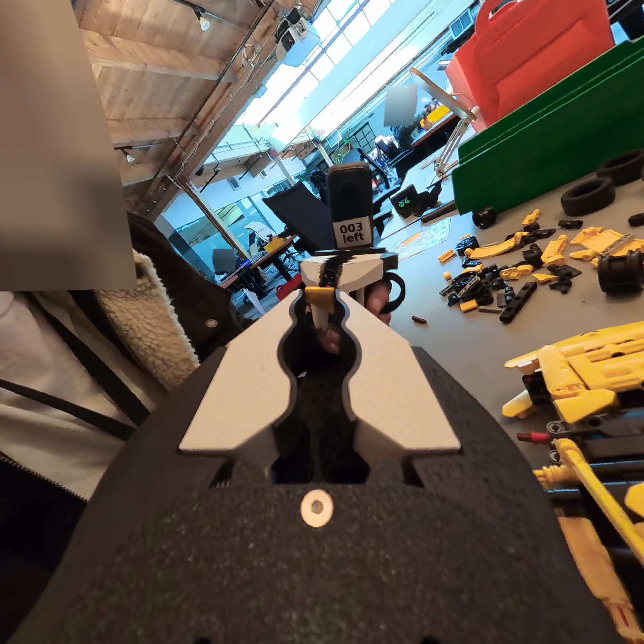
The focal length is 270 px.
Query: Figure out whether pixel (39, 571) or pixel (379, 570) is nearer the camera.
Result: pixel (379, 570)
Query: What's the camera's distance to pixel (148, 63)?
Result: approximately 321.8 centimeters
Query: For pixel (355, 295) and pixel (404, 328), which is farther from the camera?
Result: pixel (404, 328)
Query: distance from camera to pixel (478, 458)?
Result: approximately 6.1 centimeters
